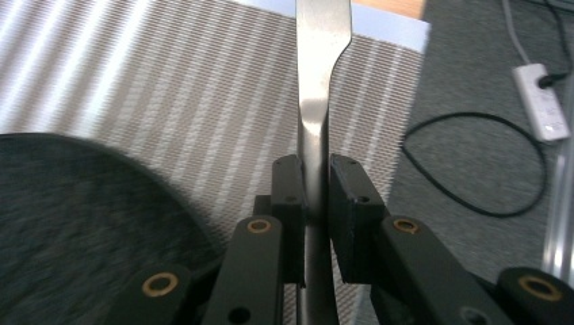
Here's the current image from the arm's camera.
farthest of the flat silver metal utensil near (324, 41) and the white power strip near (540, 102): white power strip
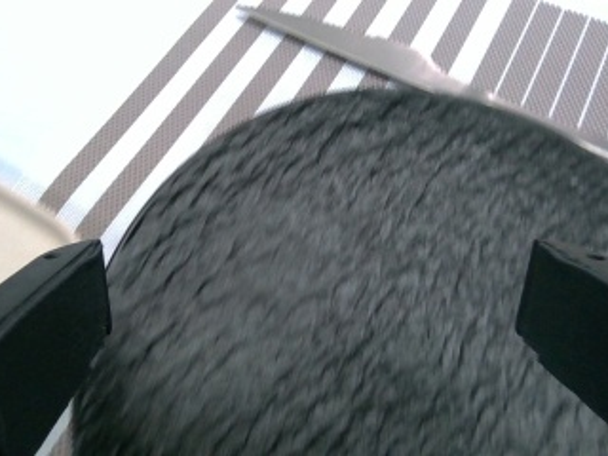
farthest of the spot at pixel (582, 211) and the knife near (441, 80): knife near (441, 80)
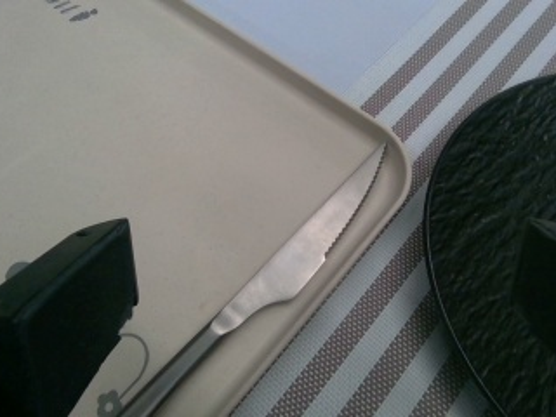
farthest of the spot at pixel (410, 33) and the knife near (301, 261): spot at pixel (410, 33)
